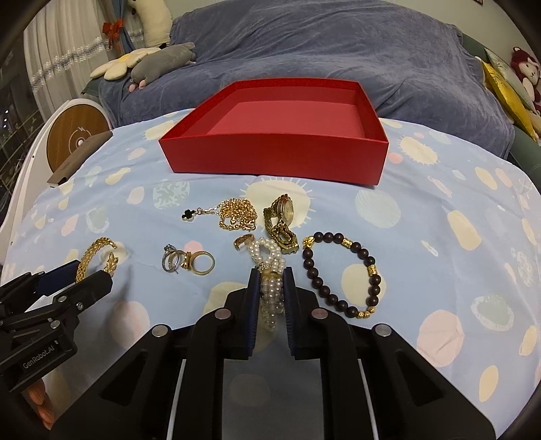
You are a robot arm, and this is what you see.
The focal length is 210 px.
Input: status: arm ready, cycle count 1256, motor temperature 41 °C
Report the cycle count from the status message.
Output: 1256 cycles
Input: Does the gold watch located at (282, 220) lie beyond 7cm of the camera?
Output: yes
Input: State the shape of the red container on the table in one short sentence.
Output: It is a box with angled corners and an open top.
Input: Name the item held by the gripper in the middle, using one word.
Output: Pearls
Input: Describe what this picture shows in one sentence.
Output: Several pieces of jewelry and an open red box sit on a table with a light blue spotted cloth, with black grippers in the foreground and a covered sofa behind.
